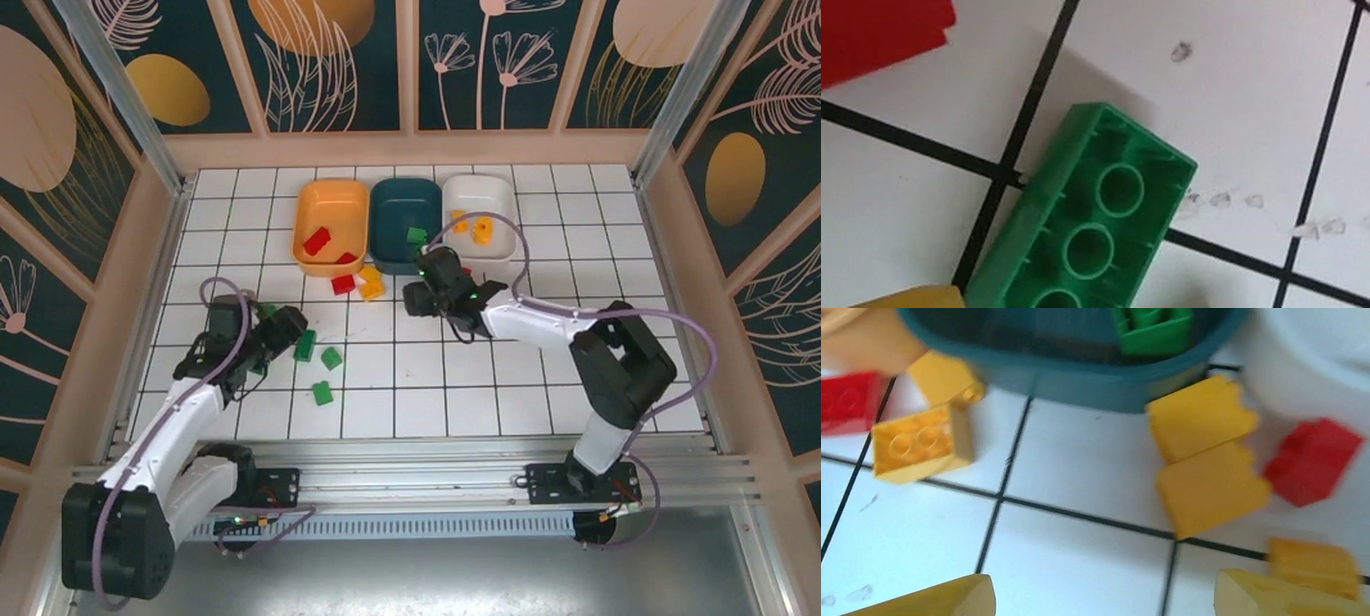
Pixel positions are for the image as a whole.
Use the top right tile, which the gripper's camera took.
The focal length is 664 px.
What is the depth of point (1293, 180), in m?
0.218
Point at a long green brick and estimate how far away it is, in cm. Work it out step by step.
Position in the image: (1082, 251)
Edge pixels: (1006, 220), (1141, 284)
Size in the image = √((1141 - 1006)² + (284 - 220)²) = 149 px
Actual size ≈ 3.6 cm
Distance from the camera = focal length · actual size / size in the image = 664 · 3.6 / 149 = 16.0 cm
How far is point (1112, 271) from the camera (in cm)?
16.2
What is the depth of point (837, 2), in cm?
12.0
